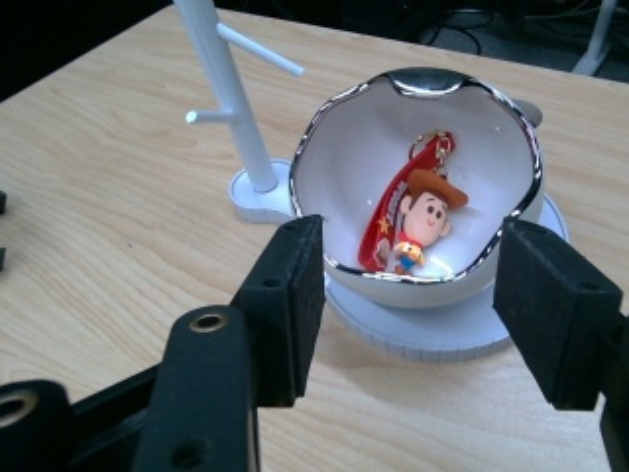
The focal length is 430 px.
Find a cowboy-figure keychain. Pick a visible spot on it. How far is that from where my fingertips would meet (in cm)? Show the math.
Where the fingertips would meet: at (410, 260), depth ≈ 11.2 cm
Cowboy-figure keychain: at (419, 201), depth ≈ 26.1 cm
Forward = object depth − fingertip depth = 26.1 − 11.2 = 14.9 cm
Right of the fingertips ≈ 1.7 cm
Down from the fingertips ≈ -2.7 cm
Distance = √(forward² + right² + down²) = √(14.9² + 1.7² + (-2.7)²) = 15.2 cm
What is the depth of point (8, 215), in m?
0.37
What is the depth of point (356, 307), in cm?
26.1
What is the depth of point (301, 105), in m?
0.43
